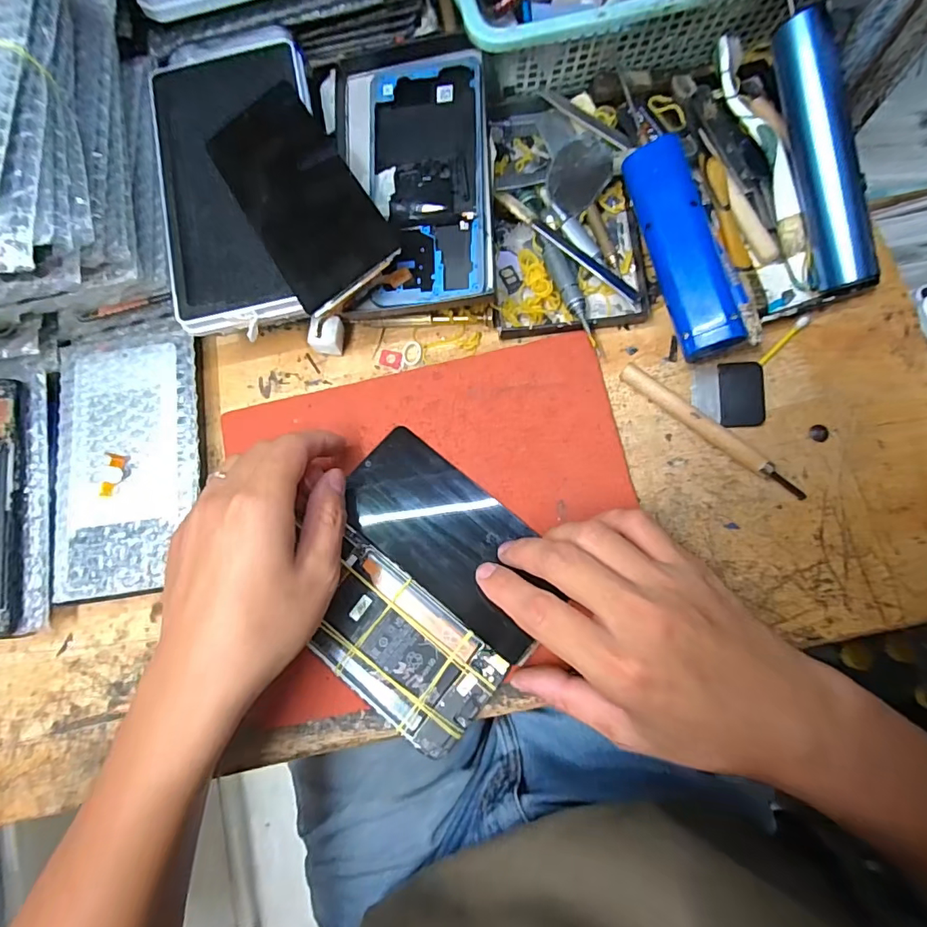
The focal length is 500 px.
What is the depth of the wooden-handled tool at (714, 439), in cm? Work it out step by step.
Opposite edges: (623, 369), (805, 498)
Physical size across the line of sight ≈ 13.4 cm
Size in the image = √((805 − 623)² + (498 − 369)²) = 223 px
Depth = focal length × physical size ÷ size in the image = 500 × 13.4 ÷ 223 = 30.0 cm
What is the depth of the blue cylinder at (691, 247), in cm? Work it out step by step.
Opposite edges: (650, 141), (723, 351)
Physical size across the line of sight ≈ 13.2 cm
Size in the image = √((723 − 650)² + (351 − 141)²) = 222 px
Depth = focal length × physical size ÷ size in the image = 500 × 13.2 ÷ 222 = 29.7 cm
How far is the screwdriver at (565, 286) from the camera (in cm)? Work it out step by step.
Opposite edges: (538, 233), (599, 354)
Physical size across the line of sight ≈ 8.6 cm
Size in the image = √((599 − 538)² + (354 − 233)²) = 136 px
Depth = focal length × physical size ÷ size in the image = 500 × 8.6 ÷ 136 = 31.6 cm
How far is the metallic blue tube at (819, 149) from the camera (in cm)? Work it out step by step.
Opposite edges: (800, 11), (847, 290)
Physical size across the line of sight ≈ 16.2 cm
Size in the image = √((847 − 800)² + (290 − 11)²) = 283 px
Depth = focal length × physical size ÷ size in the image = 500 × 16.2 ÷ 283 = 28.6 cm
